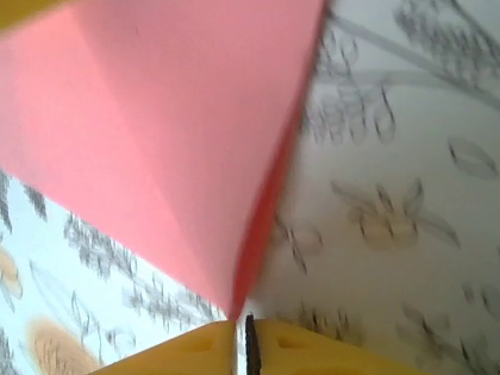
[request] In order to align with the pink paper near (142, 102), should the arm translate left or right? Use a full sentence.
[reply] To reach the pink paper near (142, 102), the hand has to go left.
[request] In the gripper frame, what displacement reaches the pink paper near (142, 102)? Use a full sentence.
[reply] The fingertips will meet the pink paper near (142, 102) after a gripper-frame move of 1.9 cm to the left, 4.5 cm up and 1.5 cm forward.
